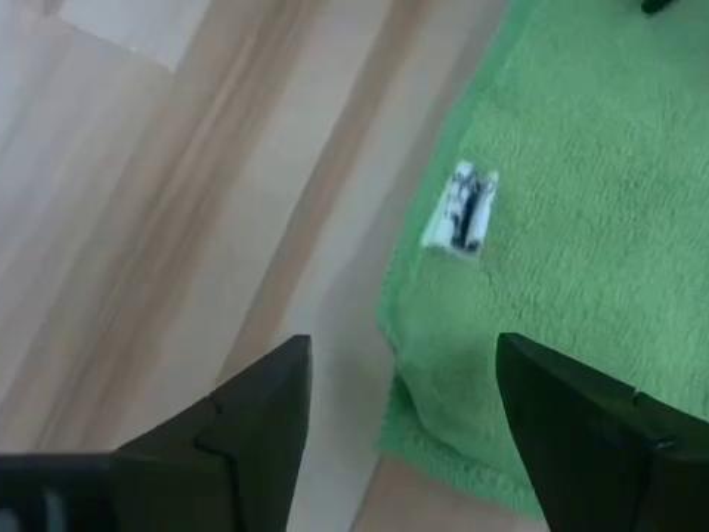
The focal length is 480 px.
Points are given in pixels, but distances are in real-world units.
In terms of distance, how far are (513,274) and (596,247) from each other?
24 mm

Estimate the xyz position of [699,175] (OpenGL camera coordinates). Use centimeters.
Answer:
(9.6, 2.5, -13.1)

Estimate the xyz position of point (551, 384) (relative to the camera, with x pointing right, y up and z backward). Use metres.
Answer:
(0.033, -0.020, -0.080)

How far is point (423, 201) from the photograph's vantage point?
0.123 m

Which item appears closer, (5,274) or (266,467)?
(266,467)

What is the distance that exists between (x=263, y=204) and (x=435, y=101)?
0.053 meters

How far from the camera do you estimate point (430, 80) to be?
129mm

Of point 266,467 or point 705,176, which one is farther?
point 705,176

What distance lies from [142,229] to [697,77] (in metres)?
0.158

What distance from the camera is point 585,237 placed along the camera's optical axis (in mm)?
125

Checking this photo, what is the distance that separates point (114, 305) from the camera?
11.4cm

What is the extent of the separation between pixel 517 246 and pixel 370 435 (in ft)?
0.198

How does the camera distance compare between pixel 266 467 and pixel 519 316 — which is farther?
pixel 519 316

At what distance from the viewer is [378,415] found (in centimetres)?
11.5

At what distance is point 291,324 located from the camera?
0.117 meters

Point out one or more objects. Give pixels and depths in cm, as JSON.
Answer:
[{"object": "white tag", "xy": [460, 207], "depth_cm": 12.2}]

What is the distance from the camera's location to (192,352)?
0.375ft

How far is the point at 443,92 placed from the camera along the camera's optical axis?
0.129 metres
